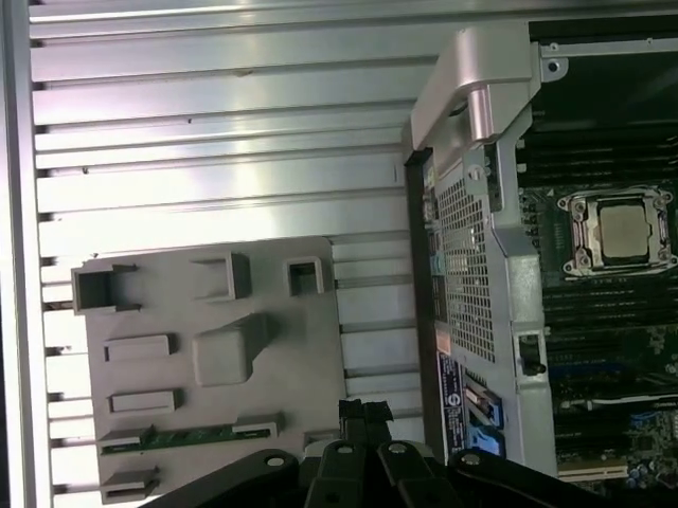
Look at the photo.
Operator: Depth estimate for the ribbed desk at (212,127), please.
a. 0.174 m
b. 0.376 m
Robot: b. 0.376 m
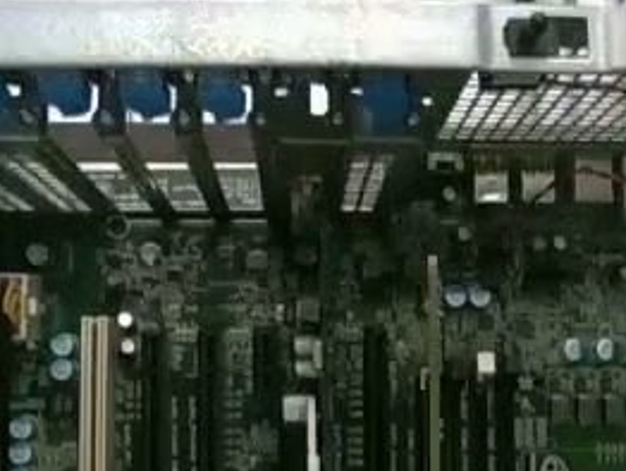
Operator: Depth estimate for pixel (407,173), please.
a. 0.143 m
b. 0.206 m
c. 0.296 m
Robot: c. 0.296 m
